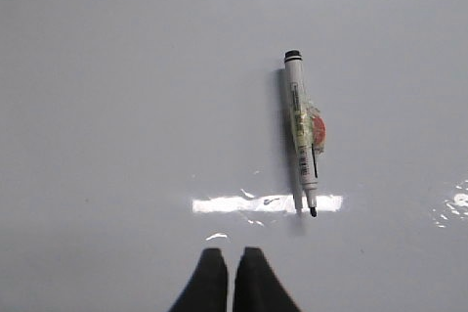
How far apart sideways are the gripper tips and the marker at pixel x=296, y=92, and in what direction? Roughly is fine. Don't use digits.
Six centimetres right
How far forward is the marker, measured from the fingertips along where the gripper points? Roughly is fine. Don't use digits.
Twenty-nine centimetres
